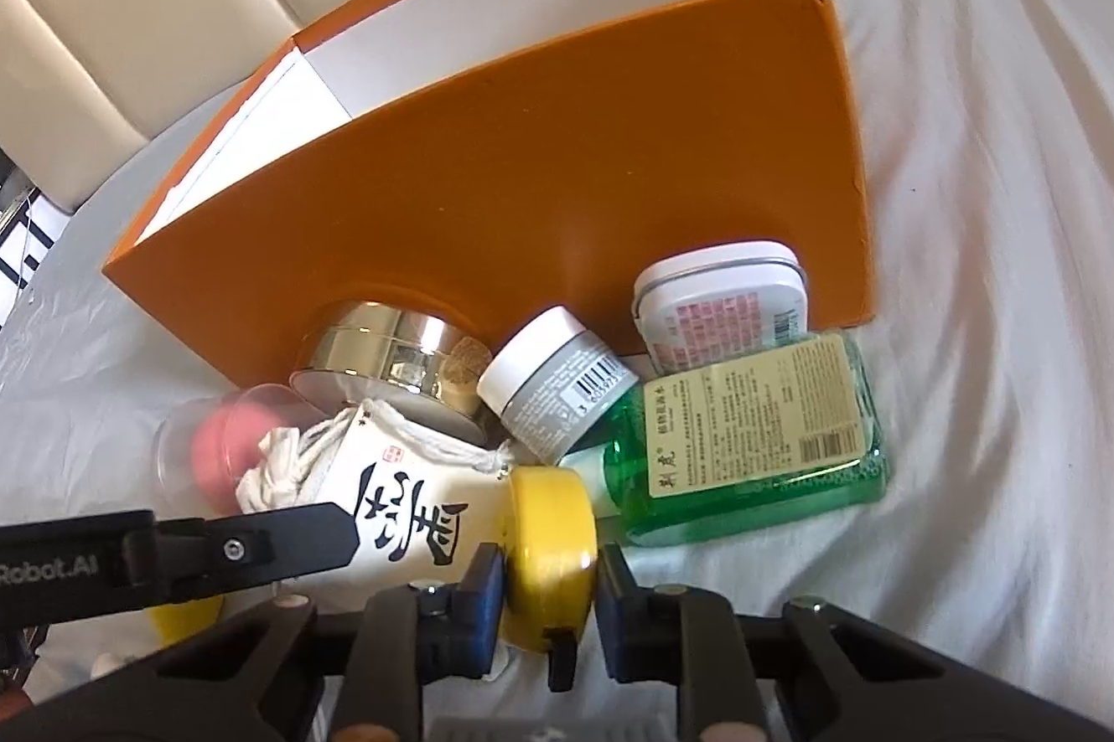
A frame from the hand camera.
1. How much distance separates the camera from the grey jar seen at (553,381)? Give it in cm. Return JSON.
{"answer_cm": 17.5}
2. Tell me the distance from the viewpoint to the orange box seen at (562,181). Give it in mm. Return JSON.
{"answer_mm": 155}
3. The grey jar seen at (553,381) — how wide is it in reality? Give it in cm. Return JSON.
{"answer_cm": 3.7}
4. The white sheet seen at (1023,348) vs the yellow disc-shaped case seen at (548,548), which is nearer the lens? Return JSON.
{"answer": "yellow disc-shaped case"}
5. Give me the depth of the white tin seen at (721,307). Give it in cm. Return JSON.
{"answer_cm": 15.3}
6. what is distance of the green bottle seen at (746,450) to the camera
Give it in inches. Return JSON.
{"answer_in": 6.1}
